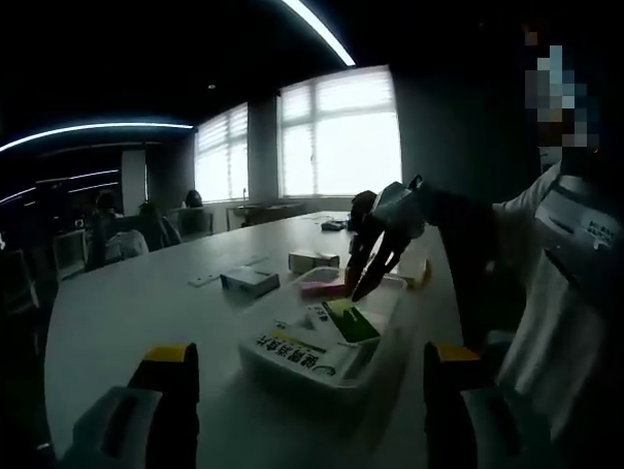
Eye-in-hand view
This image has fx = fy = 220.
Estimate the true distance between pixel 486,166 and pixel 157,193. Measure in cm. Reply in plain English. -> The distance separating pixel 486,166 and pixel 157,193 is roughly 757.2 cm.
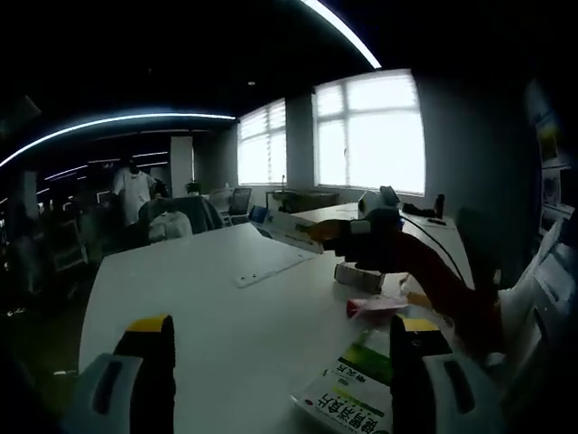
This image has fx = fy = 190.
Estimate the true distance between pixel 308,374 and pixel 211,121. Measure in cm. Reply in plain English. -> The distance separating pixel 308,374 and pixel 211,121 is roughly 626.3 cm.
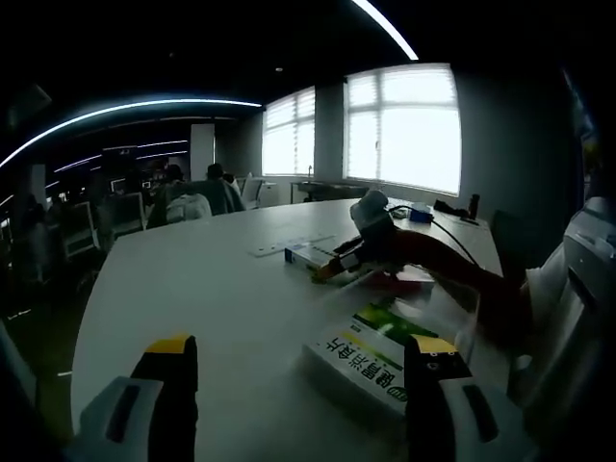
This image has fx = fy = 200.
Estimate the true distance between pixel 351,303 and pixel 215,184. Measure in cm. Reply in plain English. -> The distance separating pixel 351,303 and pixel 215,184 is roughly 125.3 cm.
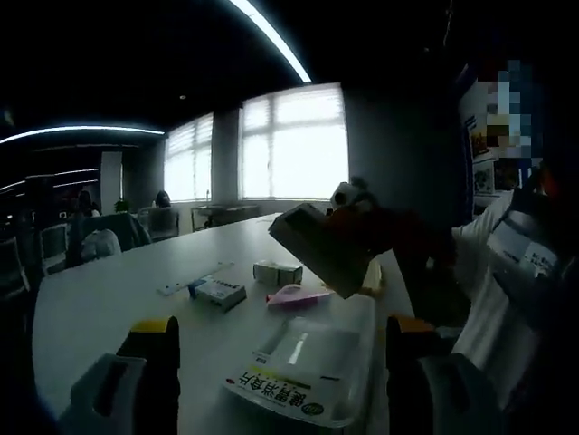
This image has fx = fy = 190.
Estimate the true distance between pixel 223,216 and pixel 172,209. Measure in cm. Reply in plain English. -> The distance separating pixel 223,216 and pixel 172,209 is roughly 91.1 cm.
